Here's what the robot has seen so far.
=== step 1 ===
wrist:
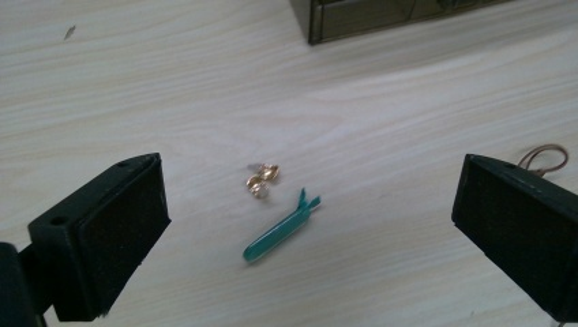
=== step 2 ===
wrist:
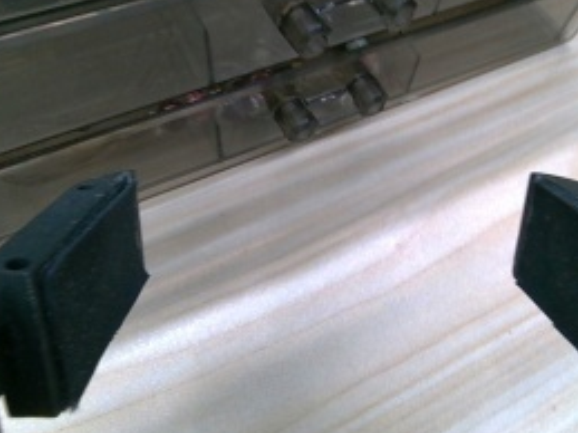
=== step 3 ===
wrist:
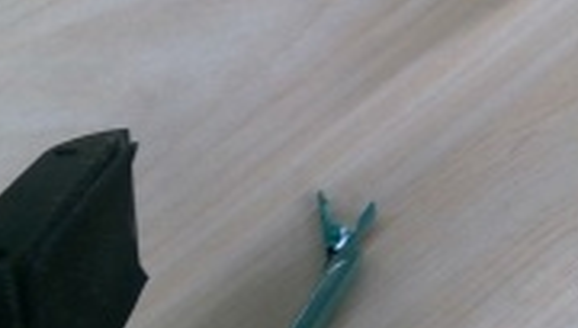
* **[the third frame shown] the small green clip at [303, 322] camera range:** 14 centimetres
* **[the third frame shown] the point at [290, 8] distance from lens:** 16 centimetres
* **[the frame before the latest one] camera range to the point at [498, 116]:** 18 centimetres
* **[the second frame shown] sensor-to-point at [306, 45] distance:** 11 centimetres
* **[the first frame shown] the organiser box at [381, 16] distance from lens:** 22 centimetres
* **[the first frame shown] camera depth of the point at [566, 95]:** 20 centimetres
